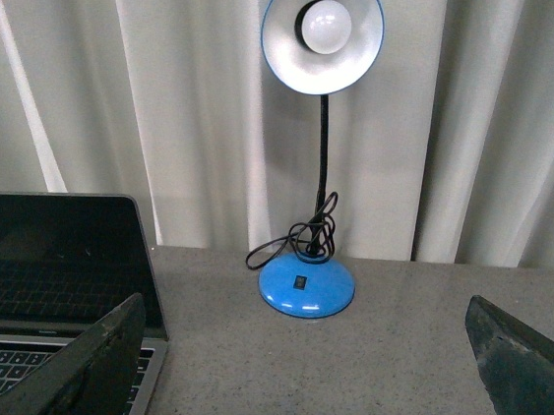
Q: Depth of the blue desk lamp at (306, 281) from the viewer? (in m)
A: 0.540m
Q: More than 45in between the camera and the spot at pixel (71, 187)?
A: Nope
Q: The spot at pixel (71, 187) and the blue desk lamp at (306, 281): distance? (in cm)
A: 39.9cm
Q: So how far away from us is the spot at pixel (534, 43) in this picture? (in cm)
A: 49.6cm
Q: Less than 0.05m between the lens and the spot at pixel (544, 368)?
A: Nope
